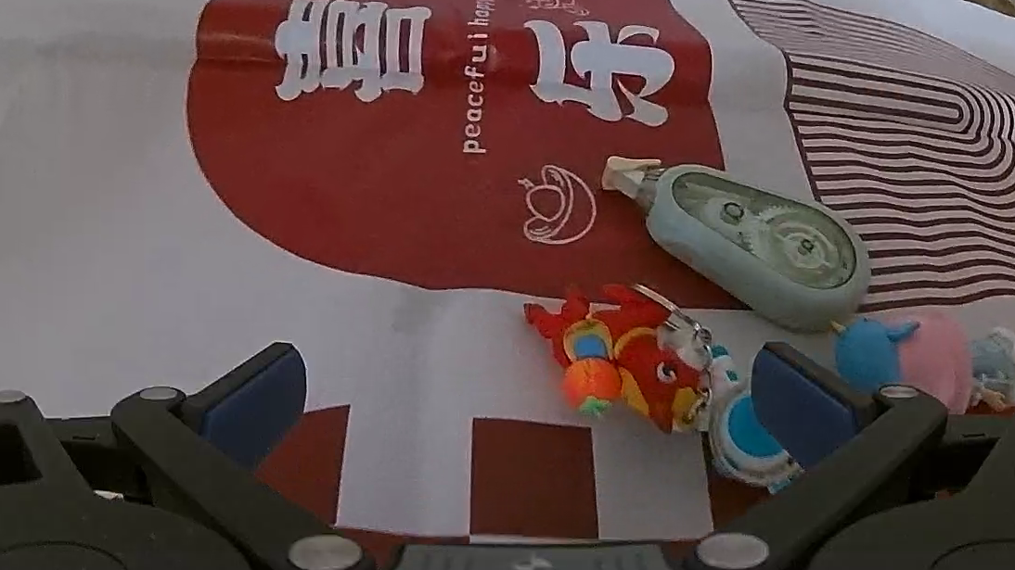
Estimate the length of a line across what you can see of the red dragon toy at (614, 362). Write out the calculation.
True size ≈ 2.8 cm
Edge pixels: (563, 389), (658, 341)
Size in pixels = √((658 - 563)² + (389 - 341)²) = 106 px
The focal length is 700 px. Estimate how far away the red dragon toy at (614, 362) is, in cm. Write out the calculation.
Depth = focal length · true size / size in pixels = 700 · 2.8 / 106 = 18.5 cm
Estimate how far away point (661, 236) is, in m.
0.222
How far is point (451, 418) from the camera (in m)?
0.173
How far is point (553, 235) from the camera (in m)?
0.222
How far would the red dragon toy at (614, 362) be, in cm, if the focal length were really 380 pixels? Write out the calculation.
Depth = focal length · true size / size in pixels = 380 · 2.8 / 106 = 10.0 cm
